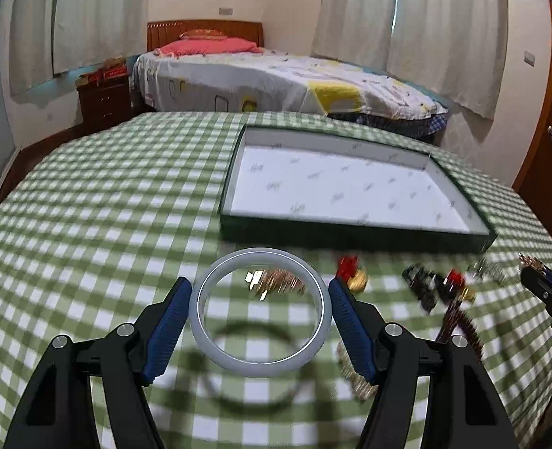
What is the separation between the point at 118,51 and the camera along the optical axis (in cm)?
142.5

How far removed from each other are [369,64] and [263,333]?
2.089 metres

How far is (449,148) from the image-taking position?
1.433 meters

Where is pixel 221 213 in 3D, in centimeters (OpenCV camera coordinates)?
(-4.3, -0.9, 19.0)

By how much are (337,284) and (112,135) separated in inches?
19.23

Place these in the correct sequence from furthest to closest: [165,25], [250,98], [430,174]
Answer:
[165,25] → [250,98] → [430,174]

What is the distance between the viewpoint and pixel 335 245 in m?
0.216

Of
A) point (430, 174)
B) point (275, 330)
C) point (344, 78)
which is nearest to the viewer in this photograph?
point (275, 330)

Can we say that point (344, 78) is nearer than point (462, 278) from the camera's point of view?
No

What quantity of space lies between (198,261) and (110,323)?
0.091 m

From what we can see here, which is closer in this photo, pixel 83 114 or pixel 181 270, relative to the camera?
pixel 181 270

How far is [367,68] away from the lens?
158.4cm

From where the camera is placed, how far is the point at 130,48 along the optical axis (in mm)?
1480

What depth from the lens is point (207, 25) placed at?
1844mm

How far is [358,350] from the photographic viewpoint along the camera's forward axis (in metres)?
0.072

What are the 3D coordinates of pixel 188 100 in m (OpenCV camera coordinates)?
(-0.418, -0.606, 1.027)

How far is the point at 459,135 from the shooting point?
132.4cm

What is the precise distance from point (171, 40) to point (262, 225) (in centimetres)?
253.2

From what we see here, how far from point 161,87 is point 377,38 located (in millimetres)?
1632

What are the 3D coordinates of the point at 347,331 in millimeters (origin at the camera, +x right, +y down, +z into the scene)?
(28, 42, 87)

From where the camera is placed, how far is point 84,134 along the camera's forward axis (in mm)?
1545

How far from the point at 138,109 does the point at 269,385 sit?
97.55 inches

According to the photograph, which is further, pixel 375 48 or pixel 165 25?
pixel 165 25
